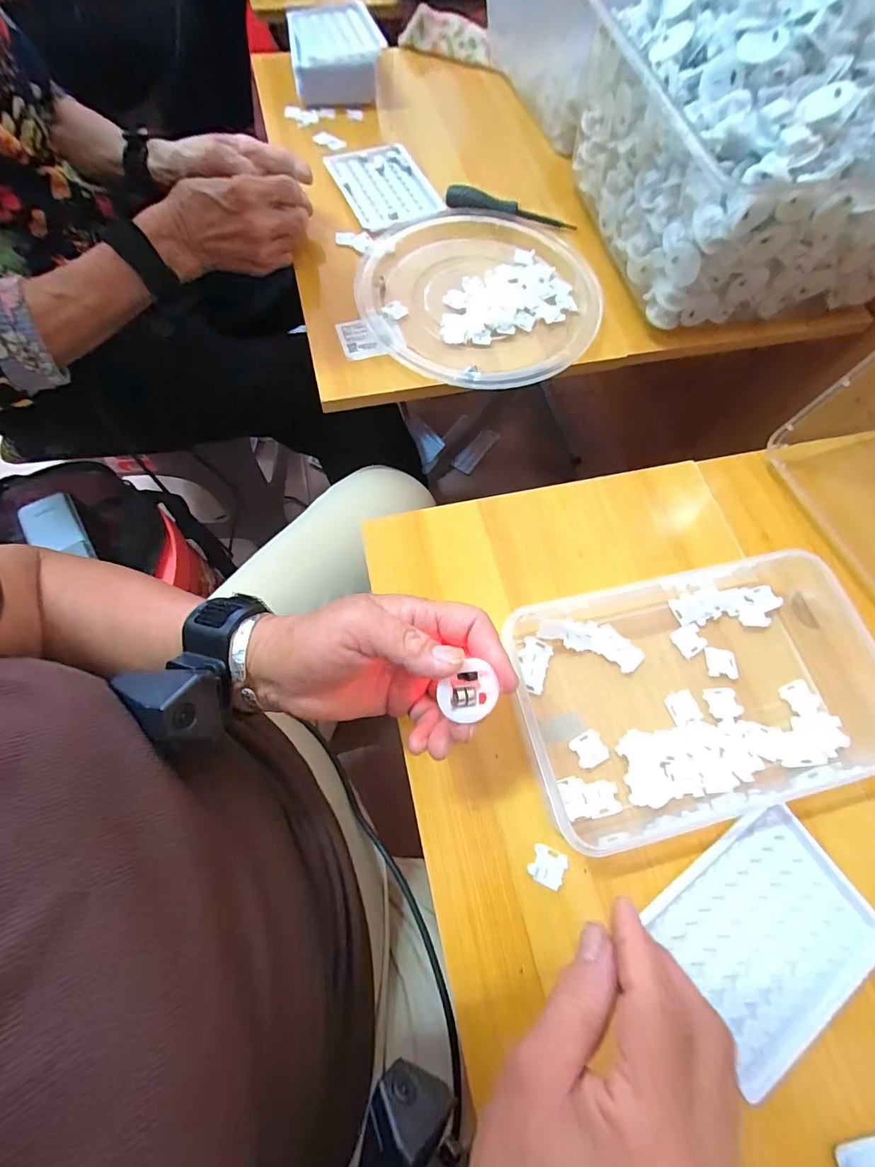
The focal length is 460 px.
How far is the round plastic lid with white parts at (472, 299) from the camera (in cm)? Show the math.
Edge pixels: (355, 301), (603, 301)
Actual size ≈ 24.8 cm
Size in pixels = 603 - 355 = 248 px
Depth = focal length × actual size / size in pixels = 460 × 24.8 / 248 = 46.0 cm
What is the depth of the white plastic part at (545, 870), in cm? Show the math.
Edge pixels: (554, 849), (540, 886)
Actual size ≈ 2.4 cm
Size in pixels = √((554 - 540)² + (886 - 849)²) = 40 px
Depth = focal length × actual size / size in pixels = 460 × 2.4 / 40 = 27.6 cm
